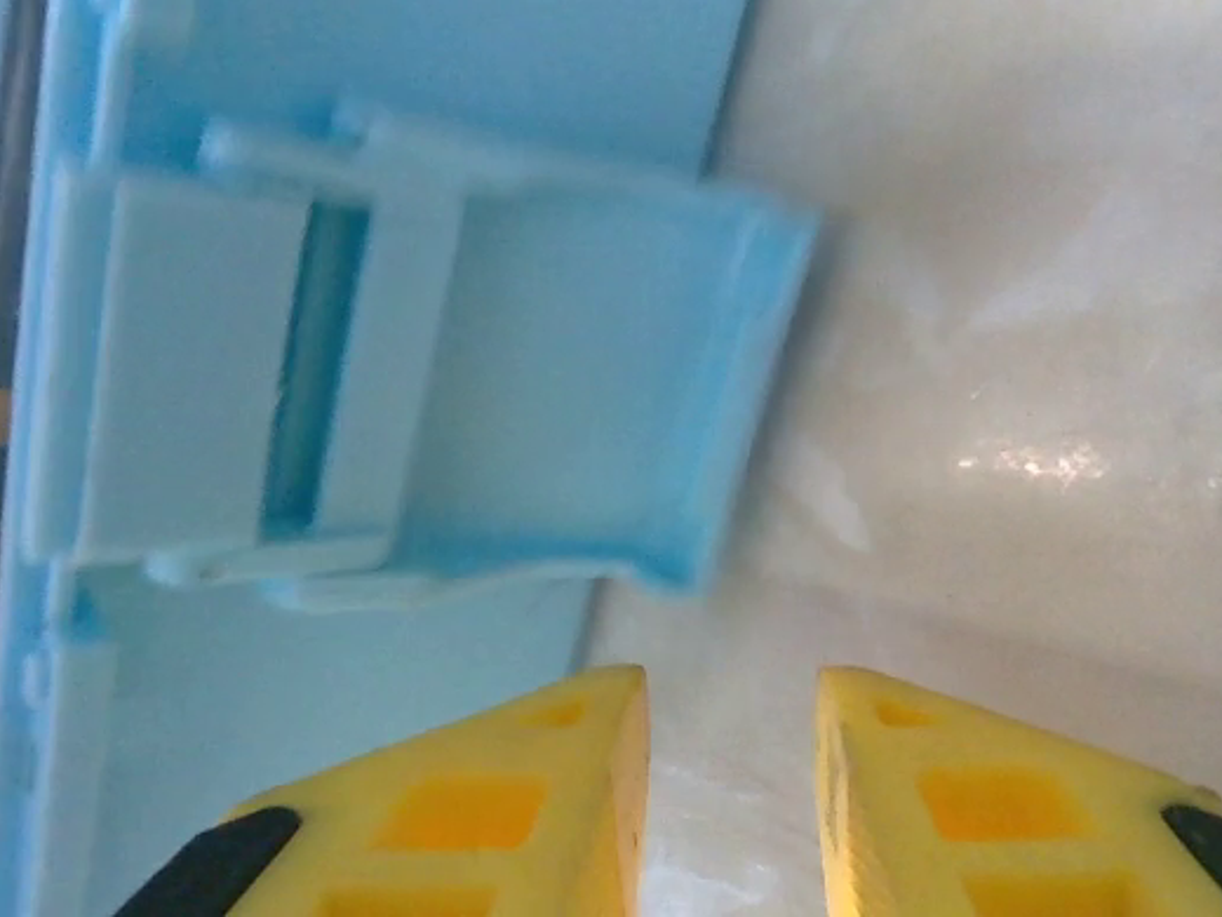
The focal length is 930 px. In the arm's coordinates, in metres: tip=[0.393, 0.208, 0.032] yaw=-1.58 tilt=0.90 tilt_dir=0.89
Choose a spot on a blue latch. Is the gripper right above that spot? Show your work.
Blue latch: at (466, 379)
Going straight down, the gripper lands at: (844, 674)
Gap right in the image ~ -0.022 m
Gap up in the image ~ 0.034 m
Image right, in the arm's axes = (cos(yaw), sin(yaw)) = (cos(-1.58), sin(-1.58)) = (-0.009, -1.000)
Image up, in the arm's axes = (-sin(yaw), cos(yaw)) = (1.000, -0.009)
Move = gap right * image right + gap up * image up = -0.022 * (-0.009, -1.000) + 0.034 * (1.000, -0.009) = (0.034, 0.022) m
New position = tip + move = (0.393, 0.208) + (0.034, 0.022) = (0.427, 0.230) m
Distance to move = sqrt(0.034**2 + 0.022**2) = 0.040 m
Lined up (within 0.02 m)? 0.040 >= 0.02, so no
